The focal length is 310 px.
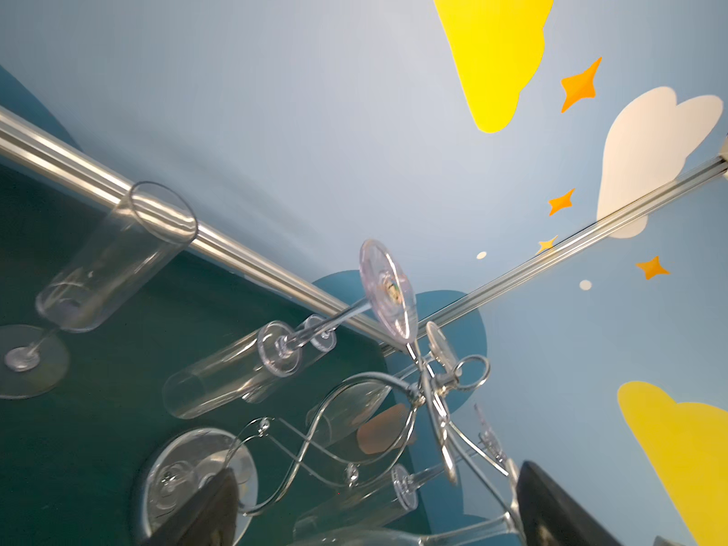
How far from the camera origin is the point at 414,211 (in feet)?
1.96

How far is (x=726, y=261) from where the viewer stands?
2.066 ft

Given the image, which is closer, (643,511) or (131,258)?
(131,258)

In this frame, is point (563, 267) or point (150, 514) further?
point (563, 267)

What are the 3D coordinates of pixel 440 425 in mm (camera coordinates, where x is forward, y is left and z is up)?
(228, -61, -112)

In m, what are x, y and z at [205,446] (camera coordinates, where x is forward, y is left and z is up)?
(0.377, 0.200, -0.206)

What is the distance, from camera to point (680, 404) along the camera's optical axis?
579mm

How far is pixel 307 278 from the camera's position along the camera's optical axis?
674 mm

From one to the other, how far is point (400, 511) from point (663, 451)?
0.65m

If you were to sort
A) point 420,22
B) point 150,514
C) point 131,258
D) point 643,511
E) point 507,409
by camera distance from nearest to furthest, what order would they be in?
point 131,258 → point 150,514 → point 420,22 → point 643,511 → point 507,409

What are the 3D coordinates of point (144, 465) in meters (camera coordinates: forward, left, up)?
(0.329, 0.242, -0.199)

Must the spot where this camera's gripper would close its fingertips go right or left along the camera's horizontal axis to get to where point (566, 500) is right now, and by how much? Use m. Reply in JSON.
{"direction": "right", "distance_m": 0.046}

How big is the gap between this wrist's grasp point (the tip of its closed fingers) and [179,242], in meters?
0.20

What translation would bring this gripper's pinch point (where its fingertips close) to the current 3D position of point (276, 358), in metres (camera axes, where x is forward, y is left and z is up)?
(0.164, 0.075, -0.007)

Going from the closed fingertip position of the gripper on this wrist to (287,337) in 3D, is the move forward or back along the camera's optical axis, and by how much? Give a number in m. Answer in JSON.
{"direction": "forward", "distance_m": 0.176}

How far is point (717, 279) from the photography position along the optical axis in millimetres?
626

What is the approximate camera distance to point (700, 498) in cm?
51.4

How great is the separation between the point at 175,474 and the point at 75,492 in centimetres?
8.3

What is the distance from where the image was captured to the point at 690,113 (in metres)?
0.57

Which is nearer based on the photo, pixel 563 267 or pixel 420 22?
pixel 420 22

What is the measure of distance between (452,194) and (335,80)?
292mm

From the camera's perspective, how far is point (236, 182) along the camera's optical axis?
46.9 centimetres

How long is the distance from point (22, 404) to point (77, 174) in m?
0.23

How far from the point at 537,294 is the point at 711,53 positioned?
1.648ft

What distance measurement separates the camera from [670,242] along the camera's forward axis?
0.70 m

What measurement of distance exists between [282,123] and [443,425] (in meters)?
0.39

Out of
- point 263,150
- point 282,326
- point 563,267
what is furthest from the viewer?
point 563,267
